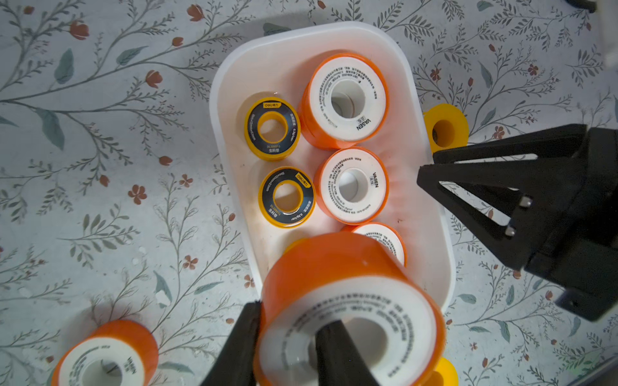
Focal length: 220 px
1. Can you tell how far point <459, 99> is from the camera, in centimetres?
Depth: 25.6 centimetres.
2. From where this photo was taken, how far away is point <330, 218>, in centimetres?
About 23.4 centimetres from the camera.
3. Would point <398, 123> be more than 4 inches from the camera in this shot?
yes
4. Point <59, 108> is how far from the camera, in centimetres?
The depth is 20.1 centimetres.
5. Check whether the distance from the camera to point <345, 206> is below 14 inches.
yes
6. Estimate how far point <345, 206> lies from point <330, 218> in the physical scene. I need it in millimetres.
Looks like 32 millimetres.
